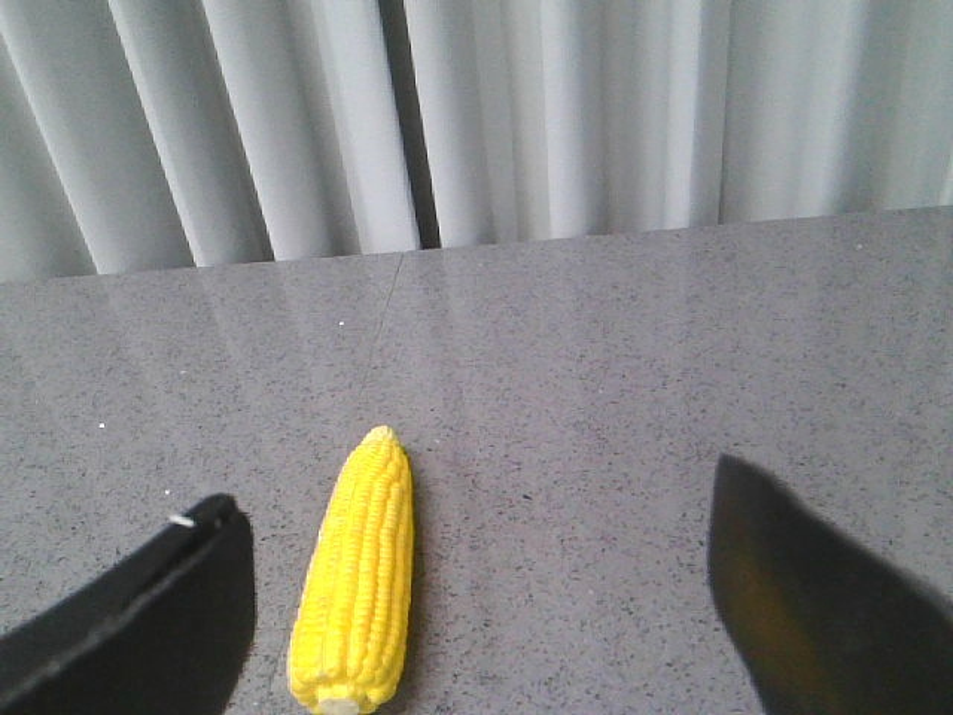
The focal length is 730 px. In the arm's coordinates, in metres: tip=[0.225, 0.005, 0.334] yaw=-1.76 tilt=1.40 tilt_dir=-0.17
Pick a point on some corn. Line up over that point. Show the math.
Corn: at (349, 633)
Spot straight below the gripper: below the image
Error right in the image ≈ -0.082 m
Error up in the image ≈ 0.126 m
Image right, in the arm's axes = (cos(yaw), sin(yaw)) = (cos(-1.76), sin(-1.76)) = (-0.188, -0.982)
Image up, in the arm's axes = (-sin(yaw), cos(yaw)) = (0.982, -0.188)
Move = error right · image right + error up · image up = -0.082 · (-0.188, -0.982) + 0.126 · (0.982, -0.188) = (0.139, 0.057) m
Goal = tip + move = (0.225, 0.005) + (0.139, 0.057) = (0.364, 0.062) m
Distance to move = √(0.139² + 0.057²) = 0.150 m
Lined up before moving (within 0.02 m)? 0.150 ≥ 0.02, so no
